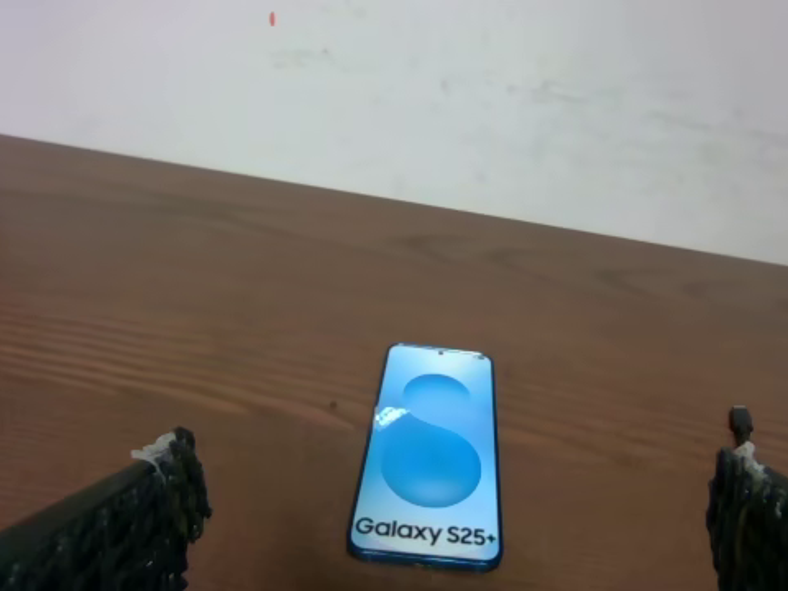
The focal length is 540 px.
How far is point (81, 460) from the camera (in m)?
0.268
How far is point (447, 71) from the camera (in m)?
0.534
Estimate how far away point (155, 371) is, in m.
0.327
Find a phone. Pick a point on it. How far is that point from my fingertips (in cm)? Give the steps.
Where the fingertips would meet: at (456, 484), depth ≈ 9.5 cm
Phone: at (427, 506), depth ≈ 26.9 cm
Forward = object depth - fingertip depth = 26.9 - 9.5 = 17.4 cm
Right of the fingertips ≈ -1.7 cm
Down from the fingertips ≈ 7.3 cm
Total distance = sqrt(forward^2 + right^2 + down^2) = sqrt(17.4^2 + (-1.7)^2 + 7.3^2) = 18.9 cm
